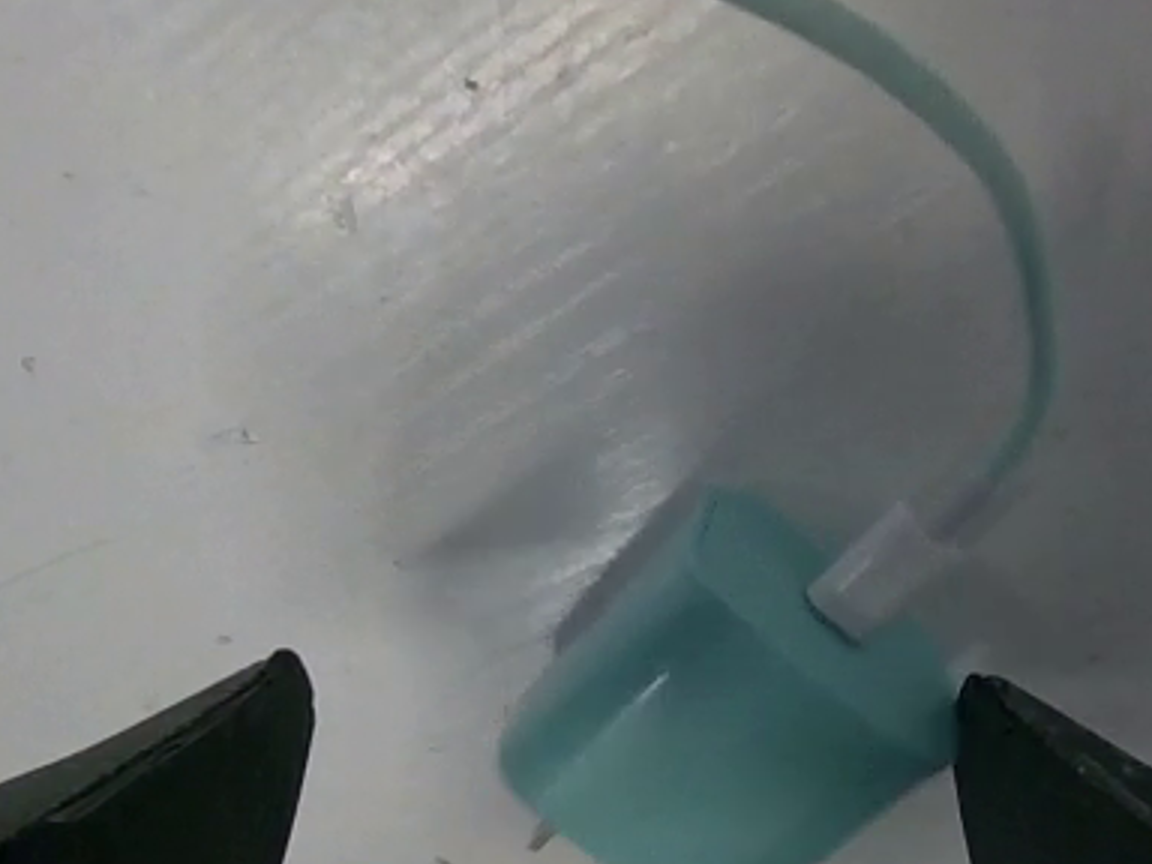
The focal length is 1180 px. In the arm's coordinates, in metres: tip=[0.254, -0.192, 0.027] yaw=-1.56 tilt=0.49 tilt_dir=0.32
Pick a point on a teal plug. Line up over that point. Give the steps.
Teal plug: pixel (712, 742)
Spot straight below the gripper: (630, 696)
Offset right in the image ≈ 0.012 m
Offset up in the image ≈ 0.000 m
Image right, in the arm's axes = (cos(yaw), sin(yaw)) = (cos(-1.56), sin(-1.56)) = (0.011, -1.000)
Image up, in the arm's axes = (-sin(yaw), cos(yaw)) = (1.000, 0.011)
Move = offset right × image right + offset up × image up = 0.012 × (0.011, -1.000) + 0.000 × (1.000, 0.011) = (0.000, -0.012) m
Goal = tip + move = (0.254, -0.192) + (0.000, -0.012) = (0.254, -0.204) m
Distance to move = √(0.000² + (-0.012)²) = 0.012 m
Lined up already (within 0.02 m)? 0.012 < 0.02, so yes
